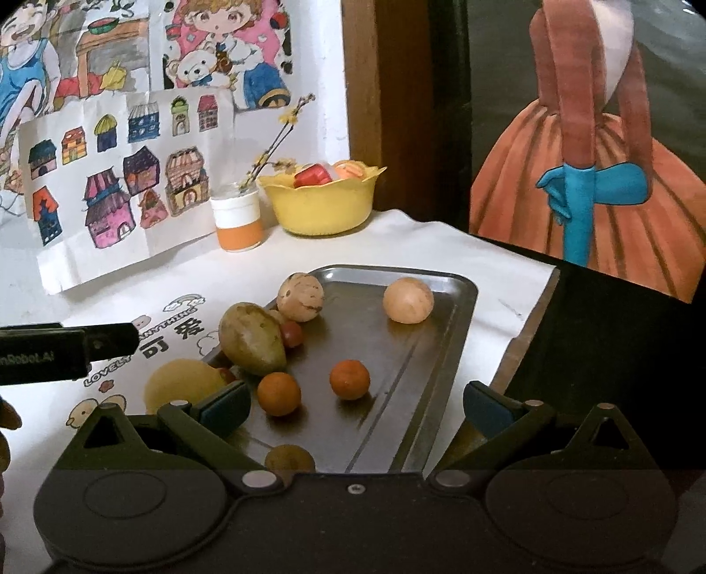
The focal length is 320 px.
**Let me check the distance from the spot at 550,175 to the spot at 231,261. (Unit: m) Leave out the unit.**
0.64

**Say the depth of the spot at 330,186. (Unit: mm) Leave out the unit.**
459

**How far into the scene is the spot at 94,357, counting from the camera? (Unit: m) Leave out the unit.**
0.13

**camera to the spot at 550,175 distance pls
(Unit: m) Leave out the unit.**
0.57

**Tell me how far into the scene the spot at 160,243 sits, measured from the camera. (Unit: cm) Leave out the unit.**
45

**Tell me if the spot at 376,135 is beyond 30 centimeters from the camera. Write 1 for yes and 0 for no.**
1

